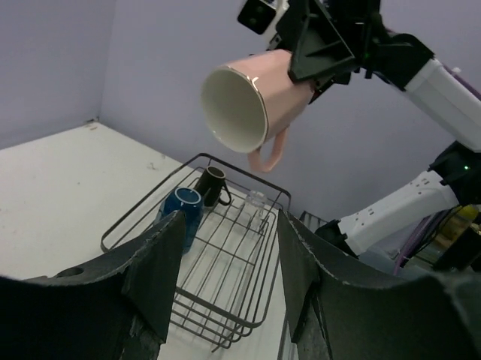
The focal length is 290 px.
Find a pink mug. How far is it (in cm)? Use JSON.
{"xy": [236, 99], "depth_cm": 29.2}
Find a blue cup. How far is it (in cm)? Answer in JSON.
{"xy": [184, 199], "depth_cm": 50.3}
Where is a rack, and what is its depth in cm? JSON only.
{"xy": [228, 271], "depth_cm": 58.4}
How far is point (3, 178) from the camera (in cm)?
57.2
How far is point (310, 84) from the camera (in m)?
0.298
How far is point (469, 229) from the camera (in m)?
0.838
